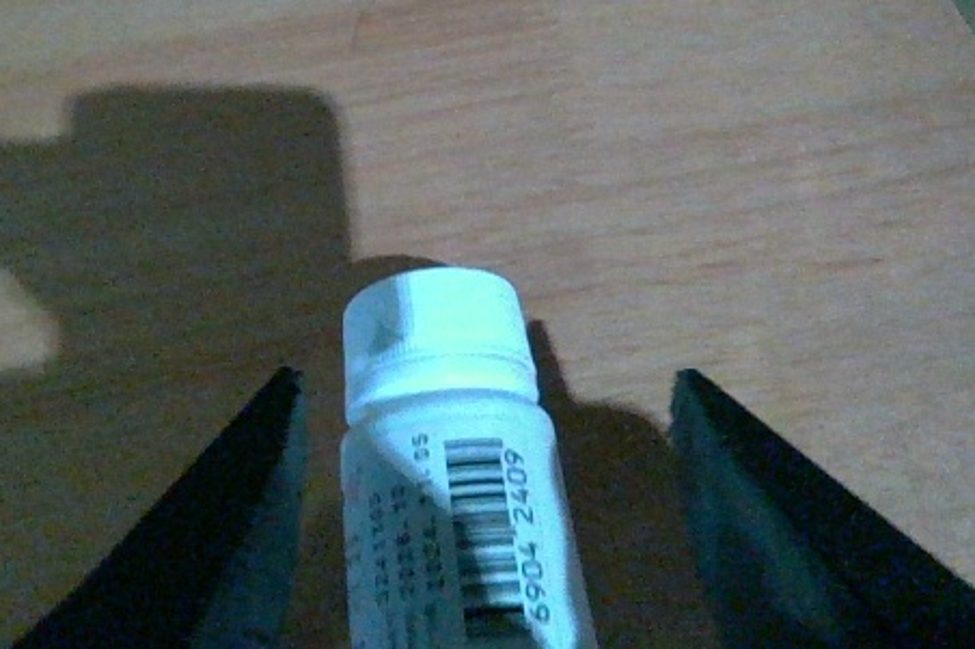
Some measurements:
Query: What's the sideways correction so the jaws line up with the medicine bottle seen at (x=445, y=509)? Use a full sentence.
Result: The left/right displacement of the medicine bottle seen at (x=445, y=509) relative to the tool tip is 0.004m left.
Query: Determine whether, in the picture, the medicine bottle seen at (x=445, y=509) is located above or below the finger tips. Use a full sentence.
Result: In the picture, the medicine bottle seen at (x=445, y=509) is below the finger tips.
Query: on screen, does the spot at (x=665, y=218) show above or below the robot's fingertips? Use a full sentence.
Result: The spot at (x=665, y=218) appears above the robot's fingertips in the shot.
